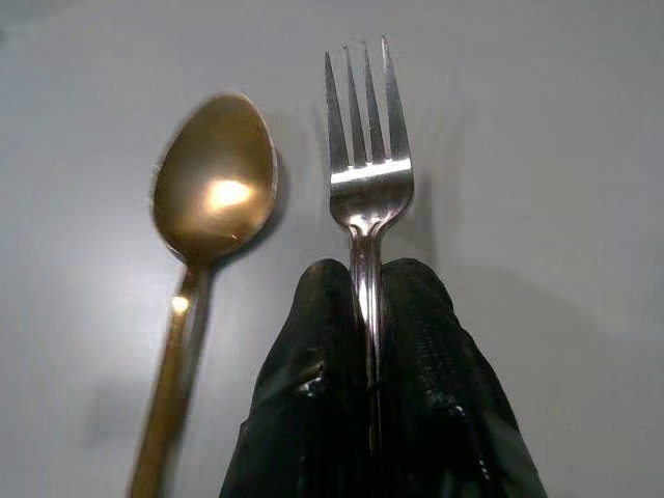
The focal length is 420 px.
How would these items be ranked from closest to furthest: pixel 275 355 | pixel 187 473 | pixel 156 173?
pixel 275 355
pixel 187 473
pixel 156 173

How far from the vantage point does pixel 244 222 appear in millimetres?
121

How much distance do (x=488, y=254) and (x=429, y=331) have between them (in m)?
0.059

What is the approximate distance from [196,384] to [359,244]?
5.4cm

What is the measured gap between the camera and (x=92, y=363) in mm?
111

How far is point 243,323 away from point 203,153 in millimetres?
51

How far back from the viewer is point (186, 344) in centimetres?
11.2

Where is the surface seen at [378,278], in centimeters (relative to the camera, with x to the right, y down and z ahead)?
(1.1, 0.7, 9.8)

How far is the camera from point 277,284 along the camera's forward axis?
0.120m

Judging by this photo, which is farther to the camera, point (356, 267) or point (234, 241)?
point (234, 241)

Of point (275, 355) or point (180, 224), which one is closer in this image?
point (275, 355)

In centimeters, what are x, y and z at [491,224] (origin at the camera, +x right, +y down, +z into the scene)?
(4.8, -0.7, 12.5)

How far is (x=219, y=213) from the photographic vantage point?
119 millimetres

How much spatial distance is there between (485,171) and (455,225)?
0.078ft

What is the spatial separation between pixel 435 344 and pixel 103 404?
0.284 ft

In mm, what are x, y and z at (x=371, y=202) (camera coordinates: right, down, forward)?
(10, -12, 111)

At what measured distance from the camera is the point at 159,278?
12.4 cm

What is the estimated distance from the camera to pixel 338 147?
0.395ft

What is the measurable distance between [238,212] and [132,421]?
5.8 centimetres

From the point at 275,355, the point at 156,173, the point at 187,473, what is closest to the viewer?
the point at 275,355

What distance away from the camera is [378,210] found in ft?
0.359

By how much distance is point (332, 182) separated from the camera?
11.5 centimetres

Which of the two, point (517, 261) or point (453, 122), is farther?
point (453, 122)
